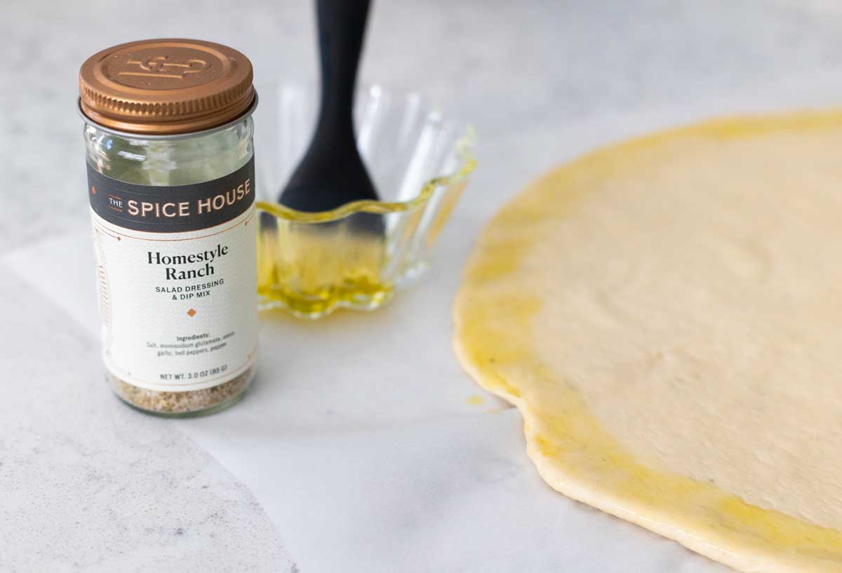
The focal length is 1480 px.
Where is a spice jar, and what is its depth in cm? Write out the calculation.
Pixel: (172, 221)
Edge pixels: (163, 39), (182, 413)
Span in the image = √((182 − 163)² + (413 − 39)²) = 374 px
Real span ≈ 10.7 cm
Distance from the camera = focal length × real span ÷ span in the image = 1480 × 10.7 ÷ 374 = 42.3 cm
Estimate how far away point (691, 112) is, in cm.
69.0
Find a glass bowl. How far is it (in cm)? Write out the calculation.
Pixel: (356, 228)
Edge pixels: (264, 308), (429, 104)
Span in the image = √((429 − 264)² + (308 − 104)²) = 262 px
Real span ≈ 9.3 cm
Distance from the camera = focal length × real span ÷ span in the image = 1480 × 9.3 ÷ 262 = 52.5 cm
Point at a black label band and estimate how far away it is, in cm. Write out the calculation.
Pixel: (172, 201)
Edge pixels: (91, 205), (252, 199)
Span in the image = √((252 − 91)² + (205 − 199)²) = 161 px
Real span ≈ 4.6 cm
Distance from the camera = focal length × real span ÷ span in the image = 1480 × 4.6 ÷ 161 = 42.3 cm
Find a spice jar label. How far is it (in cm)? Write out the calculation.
Pixel: (177, 279)
Edge pixels: (170, 186), (182, 391)
Span in the image = √((182 − 170)² + (391 − 186)²) = 205 px
Real span ≈ 5.9 cm
Distance from the camera = focal length × real span ÷ span in the image = 1480 × 5.9 ÷ 205 = 42.6 cm
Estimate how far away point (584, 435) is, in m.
0.453
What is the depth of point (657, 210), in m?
0.589
